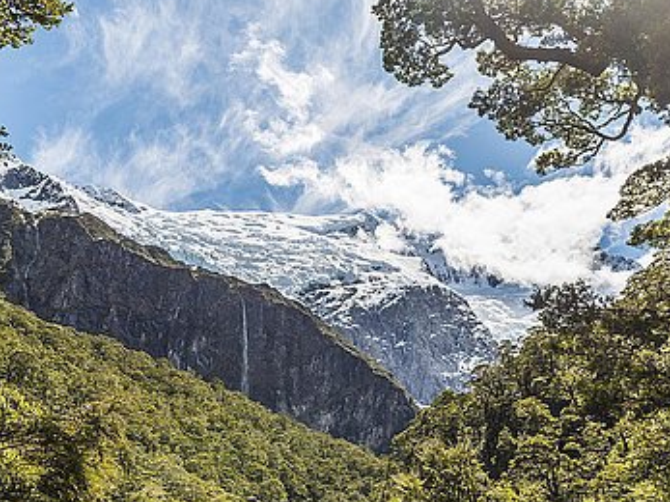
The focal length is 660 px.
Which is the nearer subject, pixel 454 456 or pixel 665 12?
pixel 665 12

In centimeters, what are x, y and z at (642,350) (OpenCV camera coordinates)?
(519, 169, 1170)

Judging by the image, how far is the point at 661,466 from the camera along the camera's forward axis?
11.7 metres

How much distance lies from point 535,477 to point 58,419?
22.0 m

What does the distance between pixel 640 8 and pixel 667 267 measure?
7543 millimetres

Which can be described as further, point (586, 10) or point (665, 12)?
point (586, 10)

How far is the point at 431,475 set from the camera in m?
27.0

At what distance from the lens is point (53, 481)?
14.5 metres

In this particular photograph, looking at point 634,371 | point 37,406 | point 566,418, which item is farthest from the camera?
point 566,418

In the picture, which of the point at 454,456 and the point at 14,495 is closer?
the point at 14,495

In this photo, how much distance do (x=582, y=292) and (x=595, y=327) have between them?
0.89 meters

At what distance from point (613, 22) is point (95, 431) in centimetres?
1494

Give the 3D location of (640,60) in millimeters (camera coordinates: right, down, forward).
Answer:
(4474, -2810, 10129)

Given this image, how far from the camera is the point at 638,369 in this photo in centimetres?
1090

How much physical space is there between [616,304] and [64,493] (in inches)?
496

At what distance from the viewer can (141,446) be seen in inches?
2339

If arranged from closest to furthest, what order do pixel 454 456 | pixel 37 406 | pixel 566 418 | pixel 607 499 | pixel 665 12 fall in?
1. pixel 665 12
2. pixel 37 406
3. pixel 607 499
4. pixel 454 456
5. pixel 566 418

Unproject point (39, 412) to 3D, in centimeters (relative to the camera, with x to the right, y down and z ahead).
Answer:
(-716, 390, 1546)

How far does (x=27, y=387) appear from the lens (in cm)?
6362

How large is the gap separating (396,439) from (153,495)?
36449 mm

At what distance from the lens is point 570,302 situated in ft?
39.6

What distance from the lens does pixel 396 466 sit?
59.8 metres

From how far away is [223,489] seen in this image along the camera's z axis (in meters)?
62.1
